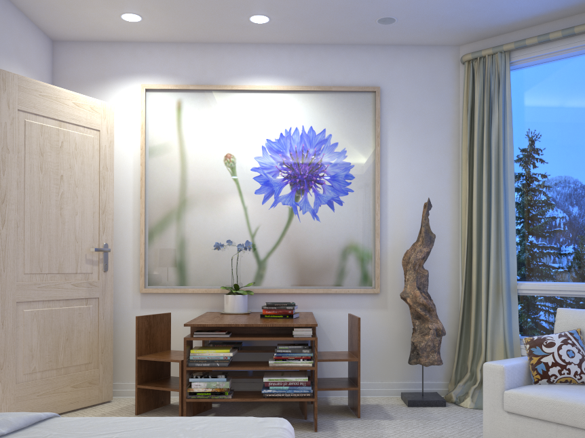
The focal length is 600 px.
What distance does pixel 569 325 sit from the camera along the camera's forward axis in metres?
2.99

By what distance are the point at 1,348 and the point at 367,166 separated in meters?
2.59

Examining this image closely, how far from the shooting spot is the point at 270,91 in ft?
14.2

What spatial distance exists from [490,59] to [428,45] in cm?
46

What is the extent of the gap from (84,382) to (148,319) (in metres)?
0.60

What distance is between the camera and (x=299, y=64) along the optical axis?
4352mm

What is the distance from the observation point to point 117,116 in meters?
4.32

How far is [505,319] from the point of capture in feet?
12.8

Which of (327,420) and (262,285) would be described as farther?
(262,285)

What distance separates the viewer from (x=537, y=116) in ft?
13.2

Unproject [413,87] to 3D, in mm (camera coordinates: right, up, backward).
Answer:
(864, 938, -4340)

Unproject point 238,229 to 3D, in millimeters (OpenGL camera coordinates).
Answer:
(-379, -76, -4248)

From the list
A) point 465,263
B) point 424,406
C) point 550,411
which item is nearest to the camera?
point 550,411

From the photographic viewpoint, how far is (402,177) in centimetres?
429

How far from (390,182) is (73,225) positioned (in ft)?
7.04

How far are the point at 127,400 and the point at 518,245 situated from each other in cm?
286

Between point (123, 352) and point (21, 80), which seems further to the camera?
point (123, 352)

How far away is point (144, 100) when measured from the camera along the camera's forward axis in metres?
4.30

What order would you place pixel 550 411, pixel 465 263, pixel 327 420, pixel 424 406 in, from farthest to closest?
pixel 465 263 > pixel 424 406 > pixel 327 420 > pixel 550 411

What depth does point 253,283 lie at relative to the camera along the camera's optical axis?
4216mm

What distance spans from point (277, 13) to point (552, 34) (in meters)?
1.73

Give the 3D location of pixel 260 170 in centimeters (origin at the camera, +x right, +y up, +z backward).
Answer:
(-22, 34, -428)
